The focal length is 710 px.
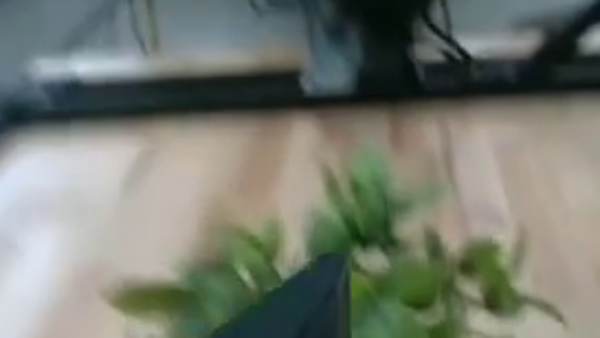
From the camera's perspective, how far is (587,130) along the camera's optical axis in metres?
0.58

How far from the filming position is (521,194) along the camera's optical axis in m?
0.51

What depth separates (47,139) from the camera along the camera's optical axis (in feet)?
2.23

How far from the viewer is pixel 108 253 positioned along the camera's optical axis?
0.51 metres

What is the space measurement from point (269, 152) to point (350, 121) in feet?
0.27

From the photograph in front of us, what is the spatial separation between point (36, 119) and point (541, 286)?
50.0cm

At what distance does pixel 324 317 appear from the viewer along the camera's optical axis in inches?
3.48

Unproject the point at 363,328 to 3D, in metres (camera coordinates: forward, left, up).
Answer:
(0.225, -0.021, -0.050)

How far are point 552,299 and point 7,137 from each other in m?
0.51

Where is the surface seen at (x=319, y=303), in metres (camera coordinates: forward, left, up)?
(0.088, -0.003, -0.016)

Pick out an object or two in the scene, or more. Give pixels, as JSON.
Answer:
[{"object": "plant", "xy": [376, 299]}]

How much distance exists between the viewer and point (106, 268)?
1.630 feet

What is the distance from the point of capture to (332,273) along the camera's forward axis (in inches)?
3.88

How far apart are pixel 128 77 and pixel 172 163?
0.570ft

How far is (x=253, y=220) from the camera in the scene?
52.4 centimetres
